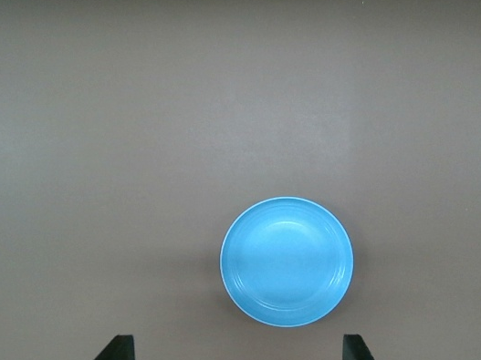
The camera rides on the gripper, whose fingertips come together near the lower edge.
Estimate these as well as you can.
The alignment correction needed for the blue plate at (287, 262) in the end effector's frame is 48 millimetres to the right and 52 millimetres down.
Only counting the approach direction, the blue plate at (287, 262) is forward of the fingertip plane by 373 millimetres.
